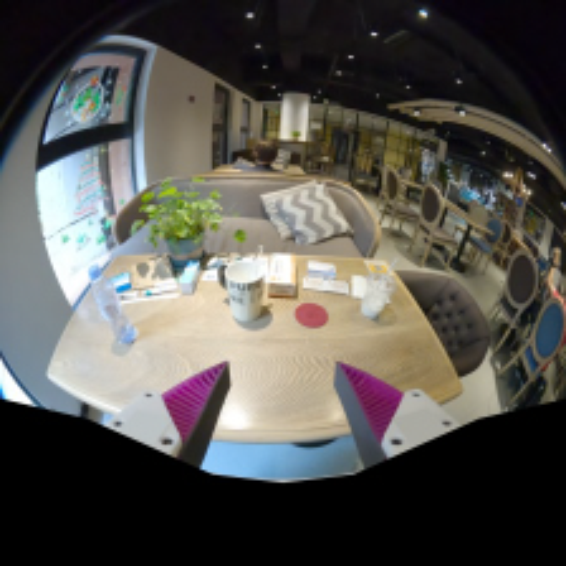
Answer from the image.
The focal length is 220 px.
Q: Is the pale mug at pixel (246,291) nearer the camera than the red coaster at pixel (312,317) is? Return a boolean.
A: True
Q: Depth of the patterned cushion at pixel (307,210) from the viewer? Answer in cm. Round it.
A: 138 cm.
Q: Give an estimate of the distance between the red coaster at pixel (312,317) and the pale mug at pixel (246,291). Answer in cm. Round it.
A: 20 cm.
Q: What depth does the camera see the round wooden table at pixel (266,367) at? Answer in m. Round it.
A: 0.45 m.
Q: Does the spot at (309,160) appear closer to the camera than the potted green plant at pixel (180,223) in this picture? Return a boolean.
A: False
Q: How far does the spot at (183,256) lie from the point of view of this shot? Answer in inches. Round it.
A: 26 in.
